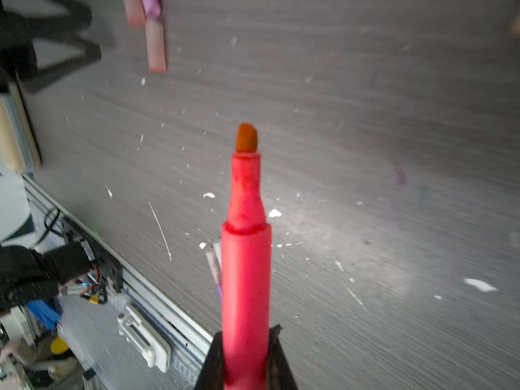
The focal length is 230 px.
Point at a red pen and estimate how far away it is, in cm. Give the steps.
Pixel: (246, 228)
Opposite edges: (222, 269), (270, 269)
Span in the image = 270 - 222 = 48 px
Real span ≈ 1.3 cm
Distance from the camera = focal length · real span / span in the image = 230 · 1.3 / 48 = 6.2 cm
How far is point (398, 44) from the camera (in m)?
0.129
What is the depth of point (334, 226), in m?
0.178
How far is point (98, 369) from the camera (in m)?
0.660
